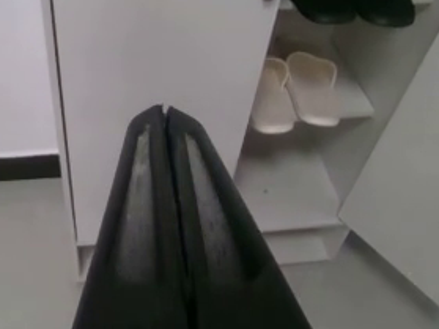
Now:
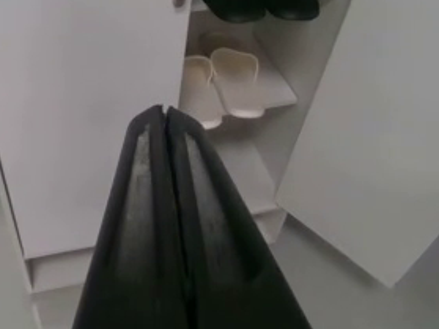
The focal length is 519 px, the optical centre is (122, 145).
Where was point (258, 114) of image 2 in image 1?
[333, 122]
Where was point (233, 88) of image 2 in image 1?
[307, 94]
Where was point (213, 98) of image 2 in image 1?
[285, 102]
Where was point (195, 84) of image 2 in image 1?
[269, 86]
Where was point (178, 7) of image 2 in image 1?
[267, 1]
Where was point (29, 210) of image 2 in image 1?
[88, 196]
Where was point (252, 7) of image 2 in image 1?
[342, 9]
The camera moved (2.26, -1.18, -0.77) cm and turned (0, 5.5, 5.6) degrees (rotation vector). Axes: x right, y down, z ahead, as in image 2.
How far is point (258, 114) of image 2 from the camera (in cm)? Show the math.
Same point in image 1: (333, 122)
Lens distortion: small
Without the rotation = (333, 122) rotated by (0, -5.5, -5.6) degrees = (274, 105)
Parallax in x = 274 − 258 = 16 px
Pixels from centre = 274 − 122 = 152 px
Depth = (focal length × move right − pixels from centre × move ahead) ÷ parallax = (519 × 2.26 − 152 × (-0.77)) ÷ 16 = (1172.94 − (-117.04)) ÷ 16 = 1289.98 ÷ 16 = 80.6 cm
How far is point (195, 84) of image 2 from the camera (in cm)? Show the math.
Same point in image 1: (269, 86)
Lens distortion: small
Without the rotation = (269, 86) rotated by (0, -5.5, -5.6) degrees = (210, 76)
Parallax in x = 210 − 195 = 15 px
Pixels from centre = 210 − 122 = 88 px
Depth = (focal length × move right − pixels from centre × move ahead) ÷ parallax = (519 × 2.26 − 88 × (-0.77)) ÷ 15 = (1172.94 − (-67.76)) ÷ 15 = 1240.7 ÷ 15 = 82.7 cm
